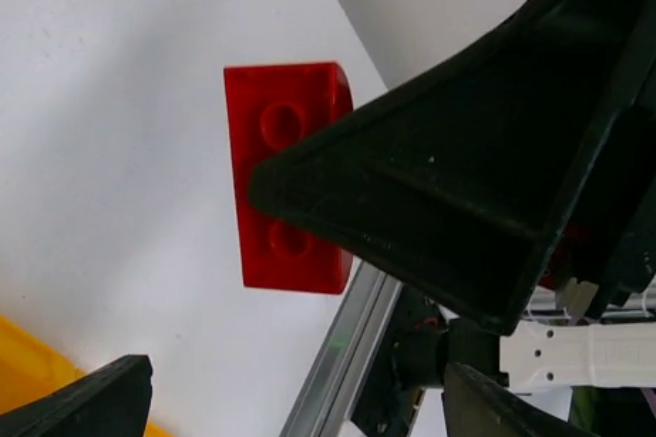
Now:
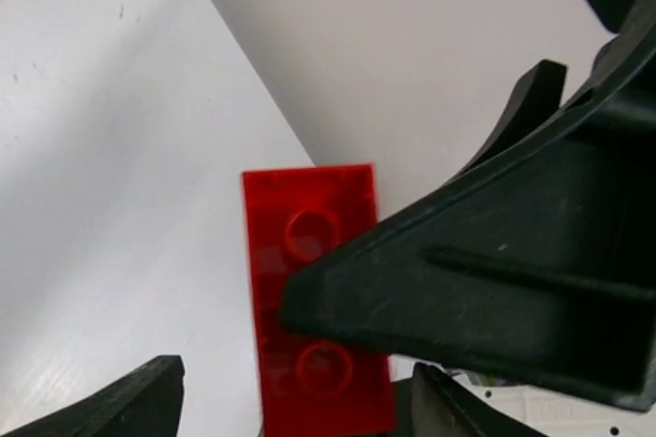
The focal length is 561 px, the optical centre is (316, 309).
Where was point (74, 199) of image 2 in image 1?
[138, 108]
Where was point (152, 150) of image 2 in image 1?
[218, 61]
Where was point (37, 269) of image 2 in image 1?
[100, 176]
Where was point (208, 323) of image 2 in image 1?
hidden
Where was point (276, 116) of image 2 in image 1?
[349, 33]
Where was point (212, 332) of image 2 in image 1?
hidden
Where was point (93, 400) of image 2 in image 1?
on the gripper
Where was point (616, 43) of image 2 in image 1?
moved
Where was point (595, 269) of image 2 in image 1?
moved
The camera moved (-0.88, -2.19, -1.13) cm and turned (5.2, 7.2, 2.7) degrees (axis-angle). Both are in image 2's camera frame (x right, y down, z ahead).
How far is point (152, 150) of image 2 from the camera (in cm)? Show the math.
Same point in image 1: (218, 61)
Lens distortion: small
Corrected for the turn = (218, 61) rotated by (-5.2, -7.2, -2.7) degrees = (138, 120)
Disparity in y = 120 − 150 = -30 px
Pixels from centre = 120 − 309 = -189 px
Depth = (focal length × move down − pixels from centre × move ahead) / disparity = (561 × (-2.19) − (-189) × (-1.13)) / (-30) = (-1228.59 − 213.57) / (-30) = -1442.16 / (-30) = 48.1 cm
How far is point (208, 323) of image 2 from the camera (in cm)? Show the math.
Same point in image 1: hidden, so can't triangulate
Depth ≈ 49.7 cm
